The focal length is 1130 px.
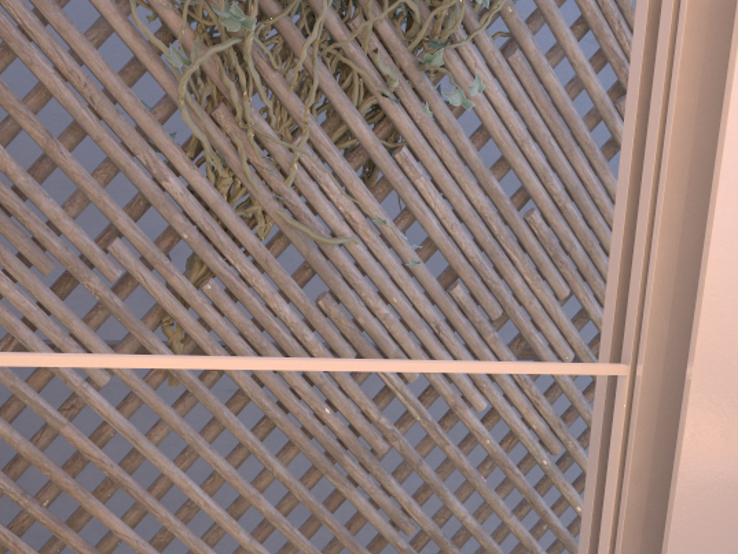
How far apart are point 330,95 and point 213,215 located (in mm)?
322

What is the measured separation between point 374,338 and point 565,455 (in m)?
0.63

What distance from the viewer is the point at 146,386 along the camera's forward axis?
235 cm

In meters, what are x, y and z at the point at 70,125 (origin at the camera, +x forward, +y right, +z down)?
(2.34, -0.53, -0.24)

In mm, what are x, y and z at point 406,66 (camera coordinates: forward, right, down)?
(2532, 80, -384)

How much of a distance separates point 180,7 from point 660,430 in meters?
1.57

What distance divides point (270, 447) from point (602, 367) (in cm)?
299

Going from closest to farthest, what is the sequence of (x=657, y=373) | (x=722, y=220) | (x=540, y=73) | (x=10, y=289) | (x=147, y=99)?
(x=722, y=220)
(x=657, y=373)
(x=10, y=289)
(x=540, y=73)
(x=147, y=99)

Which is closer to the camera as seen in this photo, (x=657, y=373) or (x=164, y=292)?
(x=657, y=373)

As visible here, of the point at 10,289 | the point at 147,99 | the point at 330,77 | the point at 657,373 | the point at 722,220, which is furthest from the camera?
the point at 147,99

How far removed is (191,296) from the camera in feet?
7.79

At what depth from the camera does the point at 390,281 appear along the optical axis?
255cm

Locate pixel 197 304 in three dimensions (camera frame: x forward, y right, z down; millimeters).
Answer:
(2382, -334, 60)

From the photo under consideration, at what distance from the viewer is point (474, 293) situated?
263 cm

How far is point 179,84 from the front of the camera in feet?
7.73

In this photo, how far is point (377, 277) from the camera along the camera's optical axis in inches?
99.6

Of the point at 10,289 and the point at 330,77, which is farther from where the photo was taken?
the point at 330,77

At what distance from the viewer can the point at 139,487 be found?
2355mm

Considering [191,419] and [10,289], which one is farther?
[191,419]

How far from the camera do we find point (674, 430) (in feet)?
3.34

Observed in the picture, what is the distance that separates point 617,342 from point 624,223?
0.10 m

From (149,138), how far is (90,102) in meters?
0.12

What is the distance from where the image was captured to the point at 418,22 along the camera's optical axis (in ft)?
8.20
